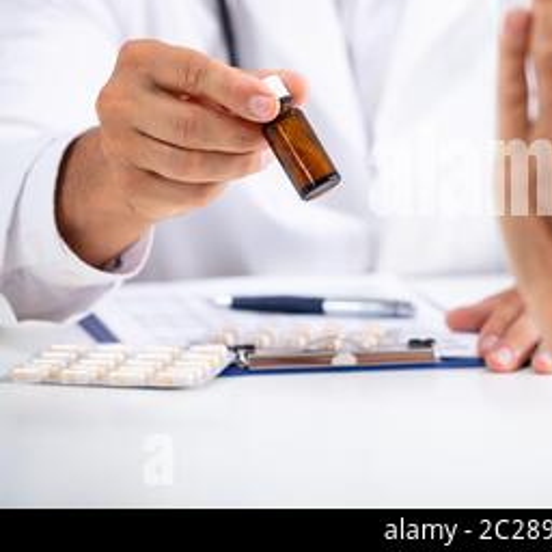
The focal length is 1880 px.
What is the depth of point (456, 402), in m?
1.047
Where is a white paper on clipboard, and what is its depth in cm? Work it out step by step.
Pixel: (216, 320)
Edge pixels: (95, 311), (475, 337)
Size in the image = √((475 − 95)² + (337 − 311)²) = 381 px
Actual size ≈ 24.5 cm
Depth = focal length × actual size / size in the image = 1880 × 24.5 / 381 = 120.9 cm
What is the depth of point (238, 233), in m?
1.471
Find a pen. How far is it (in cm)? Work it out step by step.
Pixel: (318, 305)
Edge pixels: (212, 300), (412, 309)
Size in the image = √((412 − 212)² + (309 − 300)²) = 200 px
Actual size ≈ 13.1 cm
Depth = focal length × actual size / size in the image = 1880 × 13.1 / 200 = 123.1 cm
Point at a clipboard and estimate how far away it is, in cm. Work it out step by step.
Pixel: (285, 356)
Edge pixels: (83, 318), (479, 361)
Size in the image = √((479 − 83)² + (361 − 318)²) = 398 px
Actual size ≈ 24.3 cm
Depth = focal length × actual size / size in the image = 1880 × 24.3 / 398 = 114.8 cm
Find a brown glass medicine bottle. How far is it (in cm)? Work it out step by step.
Pixel: (298, 147)
Edge pixels: (268, 78), (320, 195)
Size in the image = √((320 − 268)² + (195 − 78)²) = 128 px
Actual size ≈ 6.7 cm
Depth = focal length × actual size / size in the image = 1880 × 6.7 / 128 = 98.4 cm
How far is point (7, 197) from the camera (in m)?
1.177
